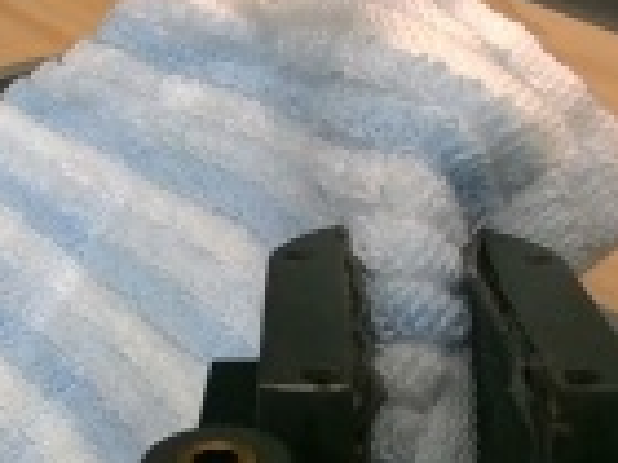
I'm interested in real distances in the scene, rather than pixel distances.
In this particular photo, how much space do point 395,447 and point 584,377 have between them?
23 mm

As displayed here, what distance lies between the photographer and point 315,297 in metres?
0.090

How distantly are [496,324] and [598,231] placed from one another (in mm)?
50

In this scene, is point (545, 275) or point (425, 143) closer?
point (545, 275)

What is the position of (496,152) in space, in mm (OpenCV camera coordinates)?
(24, -10, 120)

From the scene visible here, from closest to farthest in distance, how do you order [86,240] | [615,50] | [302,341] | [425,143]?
[302,341] → [425,143] → [86,240] → [615,50]

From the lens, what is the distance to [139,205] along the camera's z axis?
15.0 centimetres

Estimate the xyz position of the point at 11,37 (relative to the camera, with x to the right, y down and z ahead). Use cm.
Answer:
(-12.5, -8.1, 40.6)

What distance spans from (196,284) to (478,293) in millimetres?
48

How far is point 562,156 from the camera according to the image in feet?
0.420

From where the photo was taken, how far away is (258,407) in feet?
0.251

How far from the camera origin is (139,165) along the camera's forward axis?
0.521 feet

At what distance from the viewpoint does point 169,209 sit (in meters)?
0.147

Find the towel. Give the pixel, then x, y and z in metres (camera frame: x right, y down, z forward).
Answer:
[55, 271], at (-0.038, 0.006, 0.143)

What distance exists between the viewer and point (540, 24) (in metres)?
0.393

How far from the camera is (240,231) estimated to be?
0.136 m

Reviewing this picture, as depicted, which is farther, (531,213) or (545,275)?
(531,213)

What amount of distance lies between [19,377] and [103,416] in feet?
0.056
